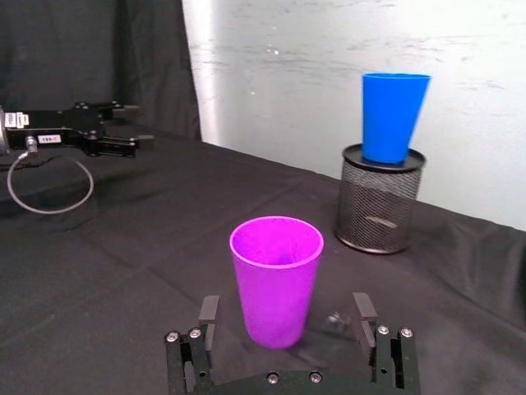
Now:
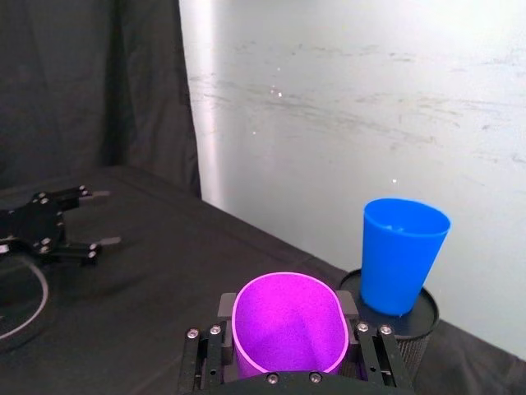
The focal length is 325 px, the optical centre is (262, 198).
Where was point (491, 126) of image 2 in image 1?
[469, 57]
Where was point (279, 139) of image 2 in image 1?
[277, 96]
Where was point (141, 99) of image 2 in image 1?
[145, 62]
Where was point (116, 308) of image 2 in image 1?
[148, 206]
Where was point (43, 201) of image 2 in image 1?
[85, 107]
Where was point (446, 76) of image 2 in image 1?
[428, 16]
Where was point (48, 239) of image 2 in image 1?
[95, 131]
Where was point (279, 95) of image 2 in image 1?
[276, 53]
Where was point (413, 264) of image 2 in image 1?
[404, 107]
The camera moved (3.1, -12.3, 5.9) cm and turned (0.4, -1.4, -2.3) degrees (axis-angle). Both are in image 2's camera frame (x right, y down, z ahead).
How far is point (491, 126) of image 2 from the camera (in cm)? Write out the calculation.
In image 1: (469, 57)
Lens distortion: small
Corrected for the turn = (469, 57) rotated by (-0.4, 1.4, 2.3) degrees = (485, 66)
Shift in y = 66 − 126 = -60 px
Pixels from centre = 66 − 198 = -132 px
Depth = (focal length × move down − pixels from centre × move ahead) / shift = (325 × (-12.3) − (-132) × 5.9) / (-60) = (-3997.5 − (-778.8)) / (-60) = -3218.7 / (-60) = 53.6 cm
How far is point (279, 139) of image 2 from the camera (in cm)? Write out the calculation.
In image 1: (277, 96)
Lens distortion: small
Corrected for the turn = (277, 96) rotated by (-0.4, 1.4, 2.3) degrees = (289, 99)
Shift in y = 99 − 139 = -40 px
Pixels from centre = 99 − 198 = -99 px
Depth = (focal length × move down − pixels from centre × move ahead) / shift = (325 × (-12.3) − (-99) × 5.9) / (-40) = (-3997.5 − (-584.1)) / (-40) = -3413.4 / (-40) = 85.3 cm
